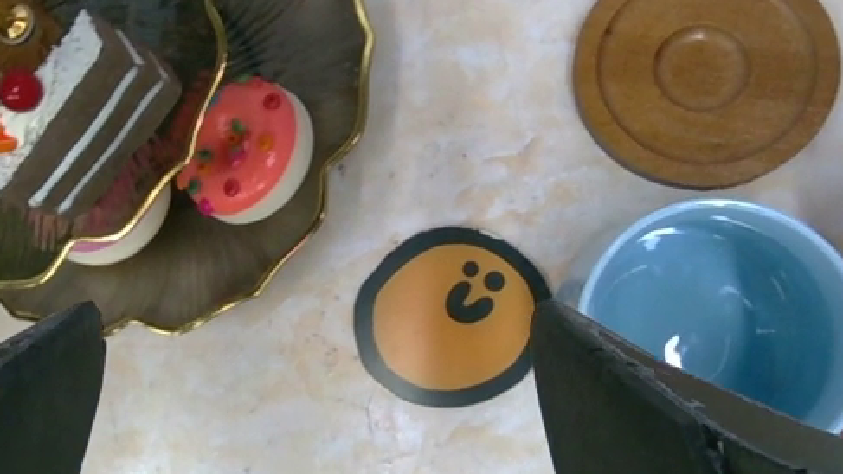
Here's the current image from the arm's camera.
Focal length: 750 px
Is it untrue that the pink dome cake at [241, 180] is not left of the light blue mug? yes
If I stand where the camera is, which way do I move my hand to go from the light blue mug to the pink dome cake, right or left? left
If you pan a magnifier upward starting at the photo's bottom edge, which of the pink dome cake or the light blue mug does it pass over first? the light blue mug
